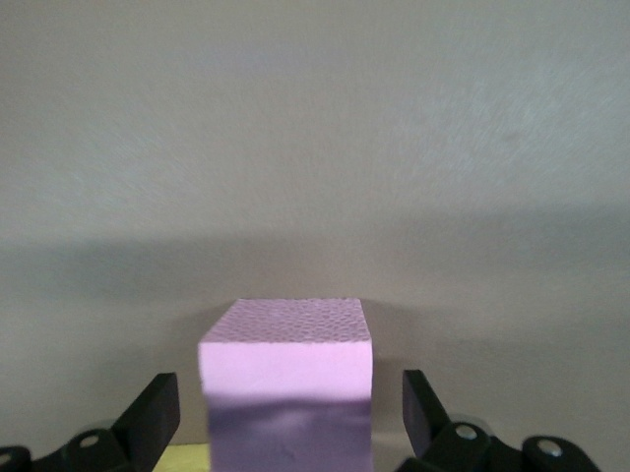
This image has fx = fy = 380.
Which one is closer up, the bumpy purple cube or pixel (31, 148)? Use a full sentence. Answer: The bumpy purple cube and pixel (31, 148) differ in depth, and the closer of them is the bumpy purple cube.
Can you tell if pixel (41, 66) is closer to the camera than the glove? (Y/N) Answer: The camera can't see the glove from here.
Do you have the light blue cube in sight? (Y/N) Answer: N.
